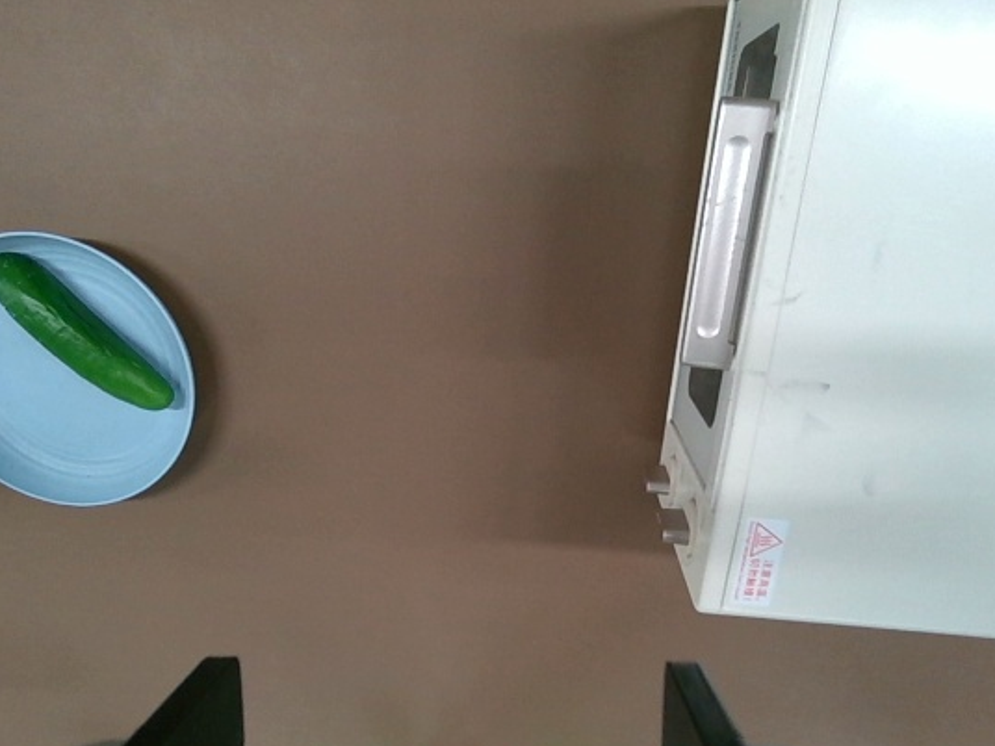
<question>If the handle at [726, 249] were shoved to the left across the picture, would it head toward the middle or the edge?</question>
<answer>the middle</answer>
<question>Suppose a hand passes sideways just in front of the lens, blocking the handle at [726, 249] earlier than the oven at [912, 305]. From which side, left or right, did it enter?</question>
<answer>left</answer>
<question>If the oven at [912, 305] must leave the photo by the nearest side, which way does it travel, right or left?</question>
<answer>right</answer>
